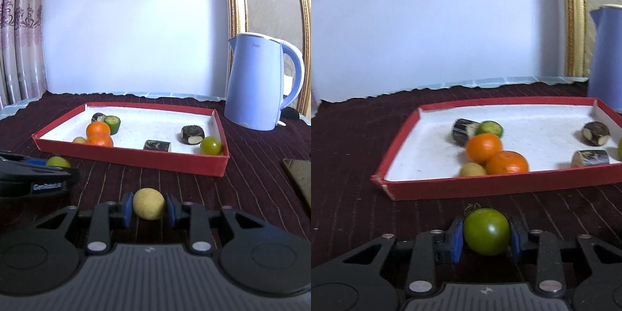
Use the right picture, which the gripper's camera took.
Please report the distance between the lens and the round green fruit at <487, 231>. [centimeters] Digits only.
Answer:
12.6
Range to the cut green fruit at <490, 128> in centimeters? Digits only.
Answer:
27.8
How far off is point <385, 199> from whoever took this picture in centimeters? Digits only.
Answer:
23.3
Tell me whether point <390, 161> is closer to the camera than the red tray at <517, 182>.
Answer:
no
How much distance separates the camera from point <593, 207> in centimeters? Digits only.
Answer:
18.7
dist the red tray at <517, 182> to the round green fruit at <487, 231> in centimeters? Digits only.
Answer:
8.9
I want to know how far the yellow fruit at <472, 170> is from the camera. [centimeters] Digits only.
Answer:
21.7
